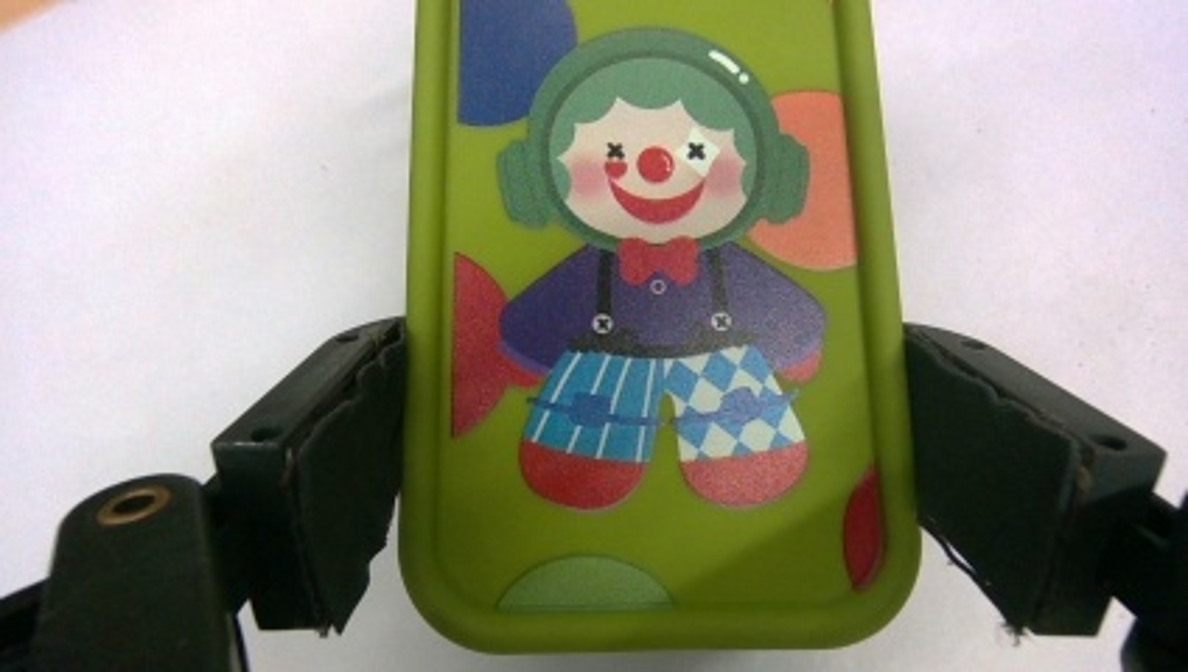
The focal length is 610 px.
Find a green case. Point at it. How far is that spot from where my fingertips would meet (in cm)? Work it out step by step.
Where the fingertips would meet: at (645, 377), depth ≈ 11.4 cm
Green case: at (657, 502), depth ≈ 8.1 cm
Ahead = object depth − fingertip depth = 8.1 − 11.4 = -3.3 cm
Right of the fingertips ≈ -0.1 cm
Down from the fingertips ≈ 1.5 cm
Straight-line distance = √(ahead² + right² + down²) = √((-3.3)² + (-0.1)² + 1.5²) = 3.6 cm
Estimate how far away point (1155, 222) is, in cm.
14.9
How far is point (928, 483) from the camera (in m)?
0.08
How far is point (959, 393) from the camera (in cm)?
7.5
